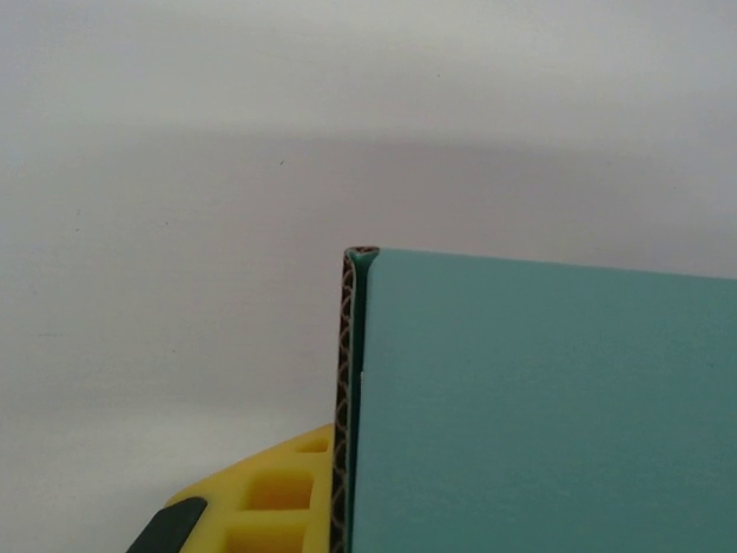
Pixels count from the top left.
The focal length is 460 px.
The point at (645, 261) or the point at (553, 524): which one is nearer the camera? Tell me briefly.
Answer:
the point at (553, 524)
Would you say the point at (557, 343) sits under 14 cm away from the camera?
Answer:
Yes.
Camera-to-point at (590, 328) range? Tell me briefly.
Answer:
6.4 cm.
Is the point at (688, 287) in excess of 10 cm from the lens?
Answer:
No.
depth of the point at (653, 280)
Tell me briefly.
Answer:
I'd say 6.9 cm.
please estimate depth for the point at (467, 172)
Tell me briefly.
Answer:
24.7 cm.
